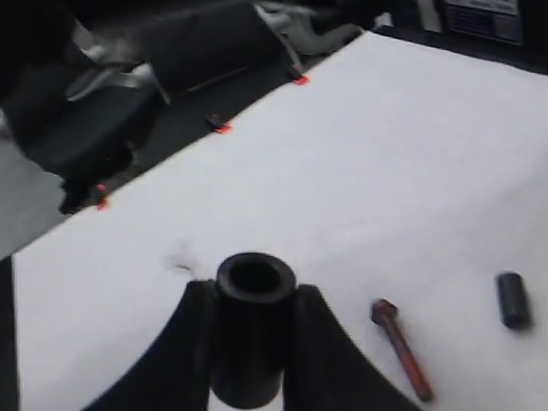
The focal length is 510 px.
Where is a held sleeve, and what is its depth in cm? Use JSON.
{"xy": [251, 326], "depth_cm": 10.4}
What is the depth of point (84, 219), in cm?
70.1
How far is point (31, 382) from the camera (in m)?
0.49
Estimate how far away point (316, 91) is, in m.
0.70
